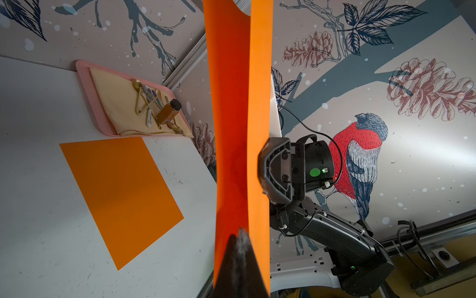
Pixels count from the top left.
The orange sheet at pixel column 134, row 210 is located 442mm from the end effector's fingertips.
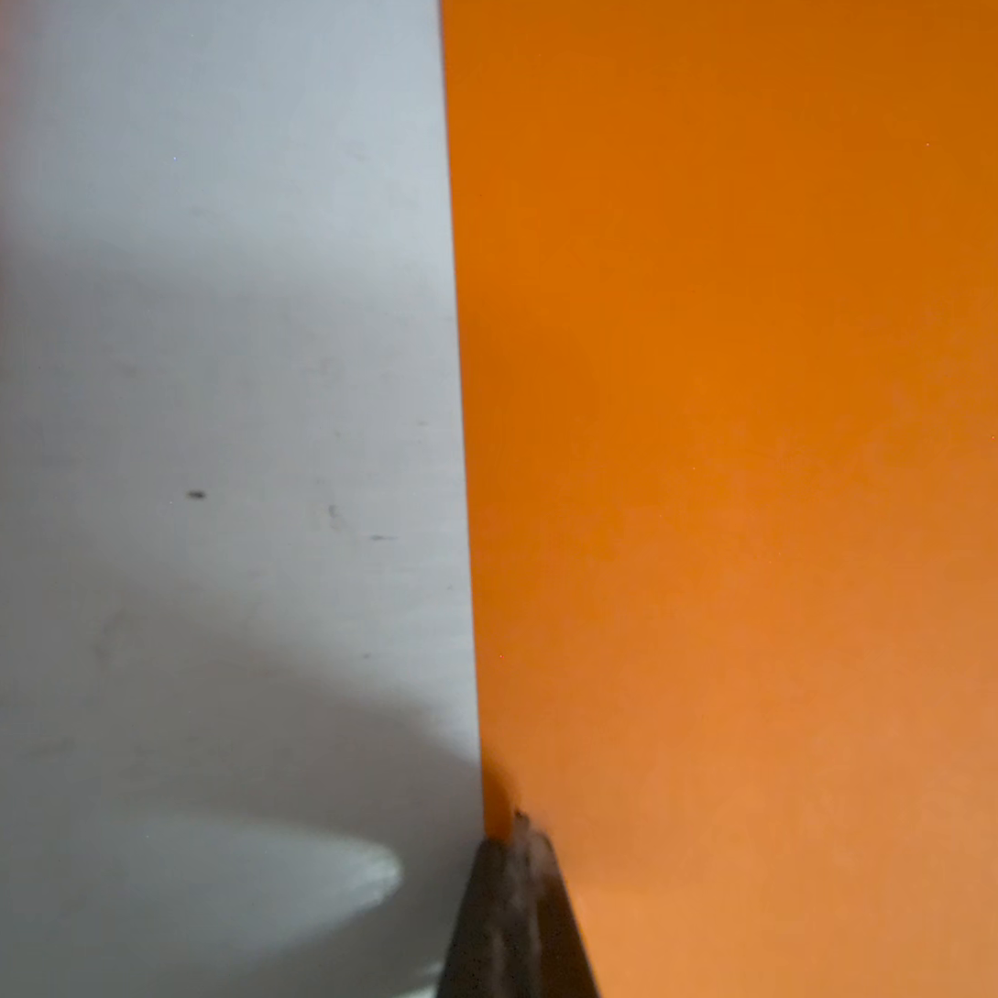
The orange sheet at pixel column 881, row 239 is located 118mm from the end effector's fingertips.
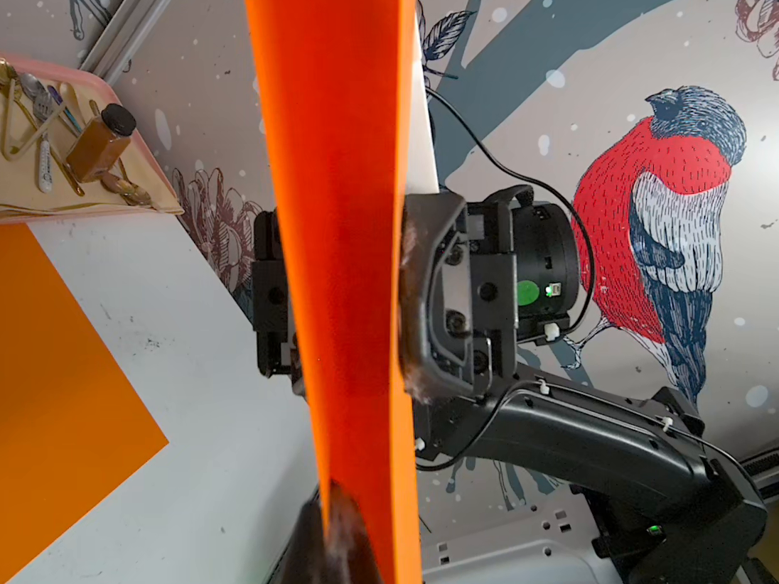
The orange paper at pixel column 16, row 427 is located 447mm from the end effector's fingertips.
